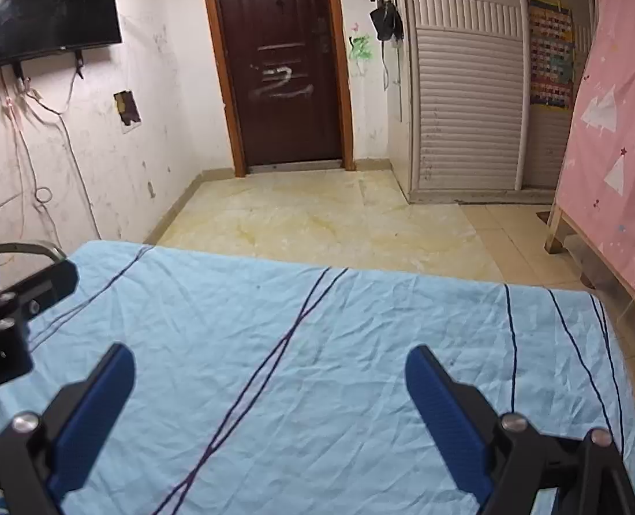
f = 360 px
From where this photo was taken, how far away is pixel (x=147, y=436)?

Roughly 18.2 centimetres.

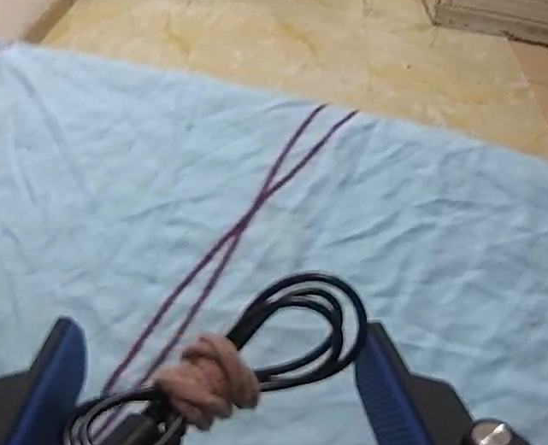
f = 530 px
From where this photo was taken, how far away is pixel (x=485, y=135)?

Roughly 145.4 centimetres.

